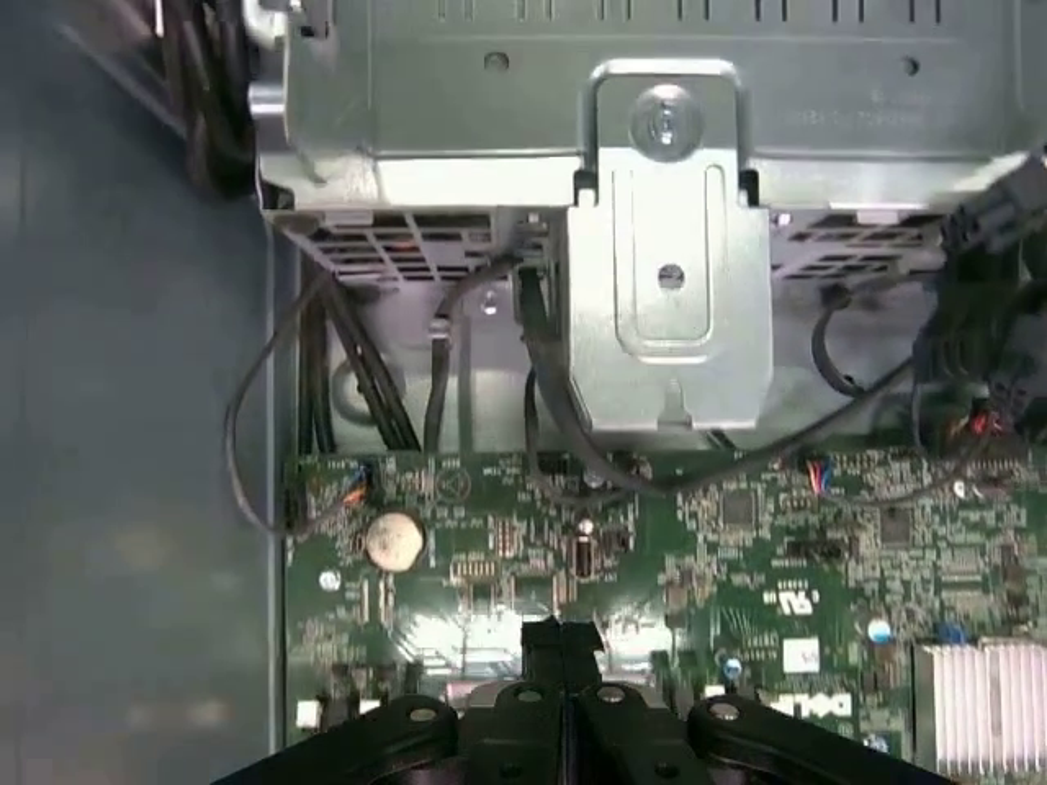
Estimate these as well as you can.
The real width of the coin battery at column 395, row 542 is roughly 0.9 inches.
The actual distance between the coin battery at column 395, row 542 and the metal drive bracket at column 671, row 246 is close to 5.5 inches.
